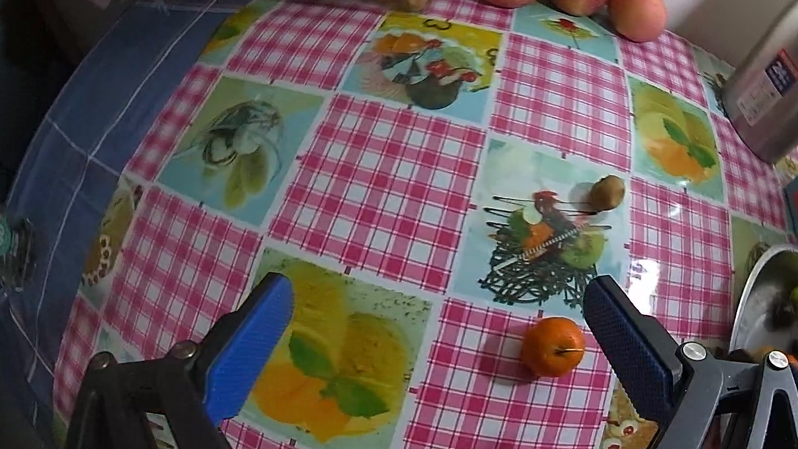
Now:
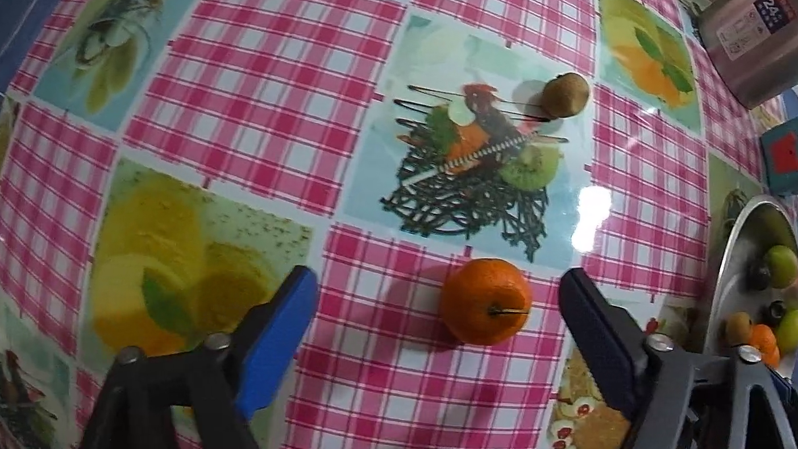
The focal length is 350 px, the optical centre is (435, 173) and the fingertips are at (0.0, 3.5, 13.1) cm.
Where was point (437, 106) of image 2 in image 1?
[515, 211]
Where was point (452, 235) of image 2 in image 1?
[529, 303]
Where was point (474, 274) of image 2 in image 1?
[544, 327]
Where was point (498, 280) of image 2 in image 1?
[561, 330]
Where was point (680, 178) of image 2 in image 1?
[705, 243]
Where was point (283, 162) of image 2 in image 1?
[407, 256]
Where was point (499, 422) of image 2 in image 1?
[563, 438]
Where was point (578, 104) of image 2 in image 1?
[616, 199]
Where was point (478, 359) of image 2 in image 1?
[548, 390]
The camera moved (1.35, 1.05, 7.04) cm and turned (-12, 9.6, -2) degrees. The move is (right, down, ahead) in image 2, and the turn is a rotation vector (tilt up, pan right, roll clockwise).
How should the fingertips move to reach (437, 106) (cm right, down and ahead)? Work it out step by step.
Same point in image 1: (515, 211)
Lens distortion: small
Without the rotation = (515, 211) rotated by (12, -9.6, 2) degrees = (455, 139)
Shift in y = 139 - 106 = 33 px
Pixels from centre = 139 - 173 = -34 px
Depth = (focal length · move down - pixels from centre · move ahead) / shift = (350 · 1.05 - (-34) · 7.04) / 33 = (367.5 - (-239.36)) / 33 = 606.86 / 33 = 18.4 cm
Right of the camera = (x - centre x) · depth / focal length = (437 - 435) · 18.4 / 350 = 0.1 cm
Down from the camera = (y - centre y) · depth / focal length = (106 - 173) · 18.4 / 350 = -3.5 cm
Offset = (right, down, depth) - fingertips = (0.1, -3.5, 18.4) - (0.0, 3.5, 13.1) = (0.1, -7.0, 5.3) cm
Between the fingers? no
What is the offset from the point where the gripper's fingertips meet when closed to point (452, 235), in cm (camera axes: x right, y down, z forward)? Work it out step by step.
Same point in image 1: (529, 303)
Lens distortion: too large to triangulate
Depth by eye ≈ 16.1 cm
Right of the camera = (x - centre x) · depth / focal length = (452 - 435) · 16.1 / 350 = 0.8 cm
Down from the camera = (y - centre y) · depth / focal length = (235 - 173) · 16.1 / 350 = 2.9 cm
Offset = (right, down, depth) - fingertips = (0.8, 2.9, 16.1) - (0.0, 3.5, 13.1) = (0.8, -0.6, 3.0) cm
Between the fingers? no
